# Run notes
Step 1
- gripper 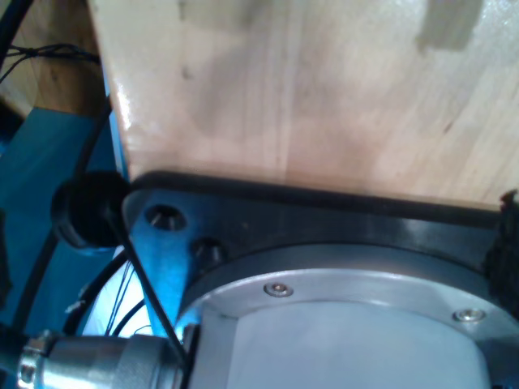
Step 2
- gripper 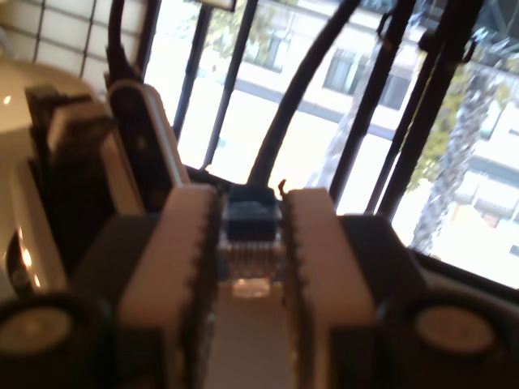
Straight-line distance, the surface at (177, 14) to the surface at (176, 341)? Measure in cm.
Between the surface at (177, 14) and the surface at (176, 341), the distance is 271.2 cm.

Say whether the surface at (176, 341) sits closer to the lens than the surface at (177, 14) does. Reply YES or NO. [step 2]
YES

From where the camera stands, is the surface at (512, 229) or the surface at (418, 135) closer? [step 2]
From the camera's viewpoint, the closer of the surface at (512, 229) and the surface at (418, 135) is the surface at (418, 135).

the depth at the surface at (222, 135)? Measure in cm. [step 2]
In camera coordinates, the surface at (222, 135) has a depth of 283.1 cm.

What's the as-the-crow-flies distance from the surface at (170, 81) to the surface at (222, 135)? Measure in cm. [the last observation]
Going straight from the surface at (170, 81) to the surface at (222, 135) covers 41.0 cm.

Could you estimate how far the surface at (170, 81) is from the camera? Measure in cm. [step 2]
The surface at (170, 81) is at a depth of 267.8 cm.

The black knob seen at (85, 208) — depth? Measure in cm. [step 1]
In camera coordinates, the black knob seen at (85, 208) has a depth of 14.5 cm.

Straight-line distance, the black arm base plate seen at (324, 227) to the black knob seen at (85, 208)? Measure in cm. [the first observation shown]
From the black arm base plate seen at (324, 227) to the black knob seen at (85, 208) it is 7.0 cm.

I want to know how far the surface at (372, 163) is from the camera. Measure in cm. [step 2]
The image puts the surface at (372, 163) at a depth of 279.2 cm.

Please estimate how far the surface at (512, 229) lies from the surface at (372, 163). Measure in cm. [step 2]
The surface at (512, 229) and the surface at (372, 163) sit about 93.7 cm from each other.

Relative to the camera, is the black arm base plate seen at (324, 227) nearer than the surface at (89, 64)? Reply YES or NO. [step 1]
YES

